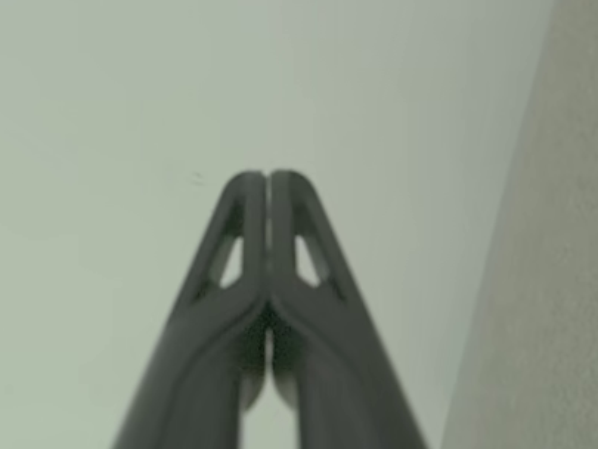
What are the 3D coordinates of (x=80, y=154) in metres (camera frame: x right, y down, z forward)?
(-0.206, -0.067, 0.666)

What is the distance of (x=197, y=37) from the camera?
637 mm

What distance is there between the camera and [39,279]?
0.731m

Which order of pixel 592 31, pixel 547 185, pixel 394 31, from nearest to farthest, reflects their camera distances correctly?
pixel 592 31, pixel 547 185, pixel 394 31

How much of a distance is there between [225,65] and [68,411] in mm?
453

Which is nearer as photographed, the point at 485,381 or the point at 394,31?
the point at 485,381

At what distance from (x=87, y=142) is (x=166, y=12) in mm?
144

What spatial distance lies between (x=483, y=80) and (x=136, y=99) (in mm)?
323

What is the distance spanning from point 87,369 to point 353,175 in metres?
0.364

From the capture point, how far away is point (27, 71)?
649 mm

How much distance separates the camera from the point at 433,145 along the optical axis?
0.697m

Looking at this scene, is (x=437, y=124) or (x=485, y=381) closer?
(x=485, y=381)

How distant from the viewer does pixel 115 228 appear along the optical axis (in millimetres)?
712

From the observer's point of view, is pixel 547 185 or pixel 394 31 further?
pixel 394 31

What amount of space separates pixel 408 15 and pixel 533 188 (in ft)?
0.993

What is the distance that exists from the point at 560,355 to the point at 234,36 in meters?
0.414

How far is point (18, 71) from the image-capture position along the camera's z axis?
648 millimetres

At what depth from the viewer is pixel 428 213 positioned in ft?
2.318

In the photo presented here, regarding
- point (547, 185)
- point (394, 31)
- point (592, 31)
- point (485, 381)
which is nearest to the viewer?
point (592, 31)

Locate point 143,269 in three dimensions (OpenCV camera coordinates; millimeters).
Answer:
(-157, 44, 732)

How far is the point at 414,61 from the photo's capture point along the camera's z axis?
0.658 meters

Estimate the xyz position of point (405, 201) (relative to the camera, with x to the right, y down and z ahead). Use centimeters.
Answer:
(10.4, -2.4, 71.4)

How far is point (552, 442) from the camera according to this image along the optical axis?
1.166 ft
